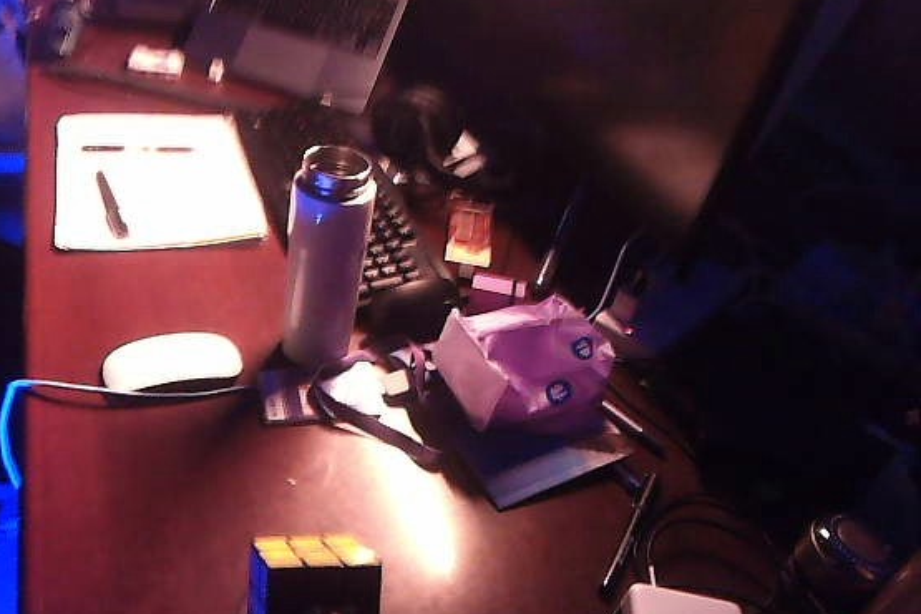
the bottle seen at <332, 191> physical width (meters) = 0.06
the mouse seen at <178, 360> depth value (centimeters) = 66
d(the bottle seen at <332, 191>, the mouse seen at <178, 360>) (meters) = 0.21
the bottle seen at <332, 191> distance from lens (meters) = 0.59
